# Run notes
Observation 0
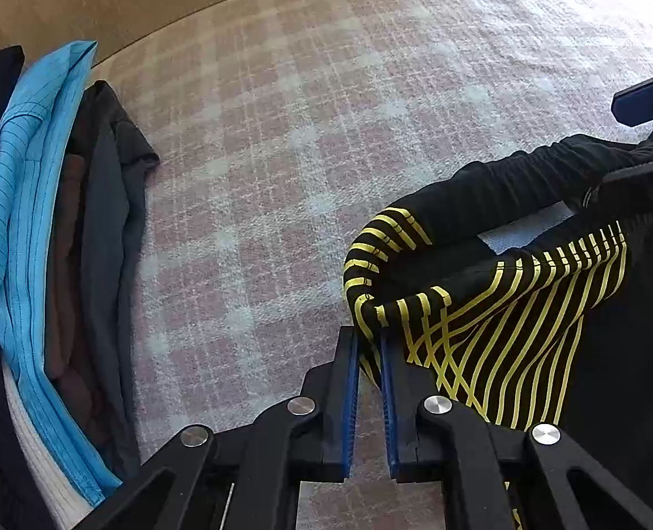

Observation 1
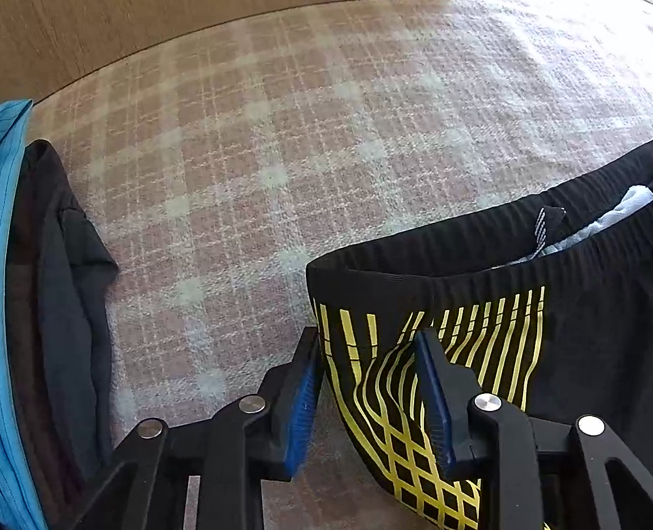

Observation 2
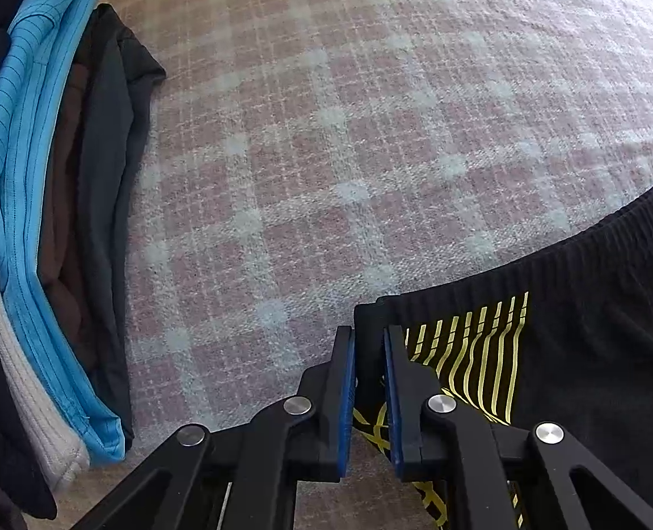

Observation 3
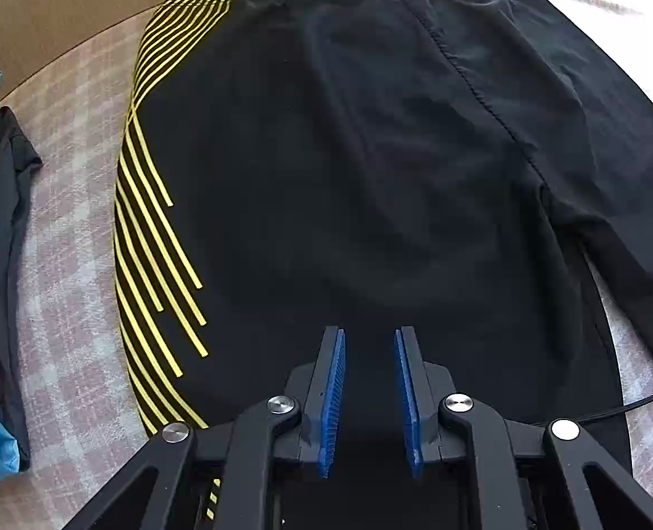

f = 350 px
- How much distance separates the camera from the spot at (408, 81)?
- about 7.2 inches
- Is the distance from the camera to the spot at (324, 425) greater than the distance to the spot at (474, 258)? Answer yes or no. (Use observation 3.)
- no
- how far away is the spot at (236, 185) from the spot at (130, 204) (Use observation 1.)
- about 2.7 inches
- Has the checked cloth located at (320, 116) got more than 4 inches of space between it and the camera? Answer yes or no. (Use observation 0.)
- yes
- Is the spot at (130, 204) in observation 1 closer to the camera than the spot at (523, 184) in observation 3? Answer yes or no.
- no
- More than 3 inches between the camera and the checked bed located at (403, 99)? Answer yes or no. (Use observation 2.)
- yes
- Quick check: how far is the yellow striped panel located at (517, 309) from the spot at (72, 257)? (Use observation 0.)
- about 8.1 inches
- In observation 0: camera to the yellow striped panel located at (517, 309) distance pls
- about 4.8 inches
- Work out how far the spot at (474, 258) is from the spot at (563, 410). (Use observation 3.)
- about 3.5 inches
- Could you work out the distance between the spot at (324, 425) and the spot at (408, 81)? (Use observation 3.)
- about 7.4 inches
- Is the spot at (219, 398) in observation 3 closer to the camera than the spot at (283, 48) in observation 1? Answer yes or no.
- yes
